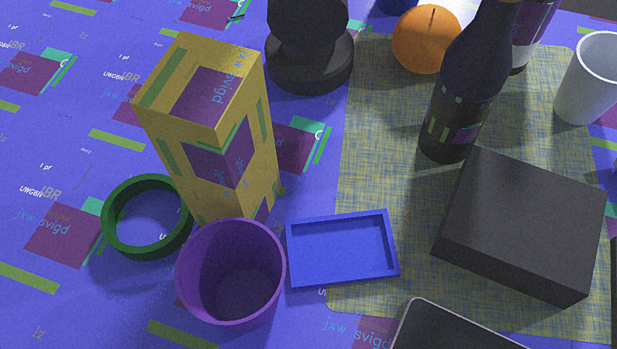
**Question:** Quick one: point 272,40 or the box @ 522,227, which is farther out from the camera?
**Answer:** point 272,40

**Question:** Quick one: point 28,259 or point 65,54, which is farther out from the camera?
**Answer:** point 65,54

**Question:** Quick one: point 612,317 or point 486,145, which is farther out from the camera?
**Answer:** point 486,145

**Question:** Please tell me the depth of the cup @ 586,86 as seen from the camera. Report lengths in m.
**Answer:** approximately 0.506 m

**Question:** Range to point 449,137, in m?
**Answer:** approximately 0.496 m

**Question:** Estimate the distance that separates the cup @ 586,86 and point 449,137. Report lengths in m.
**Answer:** approximately 0.157 m

